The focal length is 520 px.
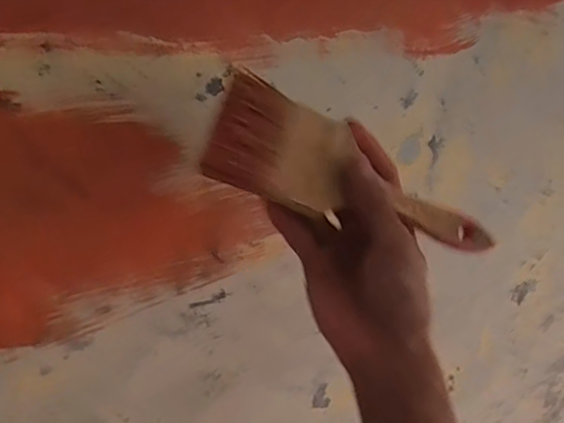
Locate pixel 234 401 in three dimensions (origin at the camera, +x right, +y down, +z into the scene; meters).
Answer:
(-0.044, 0.179, 0.489)

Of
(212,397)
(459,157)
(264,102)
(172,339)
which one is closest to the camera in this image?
(264,102)

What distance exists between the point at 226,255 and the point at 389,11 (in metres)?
0.233

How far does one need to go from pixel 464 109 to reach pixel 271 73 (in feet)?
0.702

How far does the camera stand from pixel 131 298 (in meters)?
0.390

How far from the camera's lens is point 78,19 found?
0.306m

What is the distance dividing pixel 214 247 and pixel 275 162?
0.131m

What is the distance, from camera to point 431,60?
45.4 centimetres

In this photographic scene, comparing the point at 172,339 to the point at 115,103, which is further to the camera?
the point at 172,339

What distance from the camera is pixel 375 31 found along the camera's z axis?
0.414 m

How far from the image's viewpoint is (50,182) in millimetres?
335

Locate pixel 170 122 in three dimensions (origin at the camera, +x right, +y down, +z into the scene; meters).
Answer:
(-0.077, -0.061, 0.356)

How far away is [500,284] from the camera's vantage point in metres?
0.637

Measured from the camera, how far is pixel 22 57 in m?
0.300

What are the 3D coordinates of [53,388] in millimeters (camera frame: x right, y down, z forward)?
(-168, 130, 381)

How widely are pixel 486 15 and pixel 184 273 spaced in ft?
1.142

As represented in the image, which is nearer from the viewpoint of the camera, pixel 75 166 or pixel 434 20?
pixel 75 166

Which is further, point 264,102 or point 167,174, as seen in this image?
point 167,174

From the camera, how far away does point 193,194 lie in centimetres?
38.1

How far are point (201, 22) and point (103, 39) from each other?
63 mm

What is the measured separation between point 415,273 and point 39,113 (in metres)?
0.244

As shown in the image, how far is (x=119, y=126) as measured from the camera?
342mm

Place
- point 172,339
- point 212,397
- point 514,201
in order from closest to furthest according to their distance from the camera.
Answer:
point 172,339 < point 212,397 < point 514,201
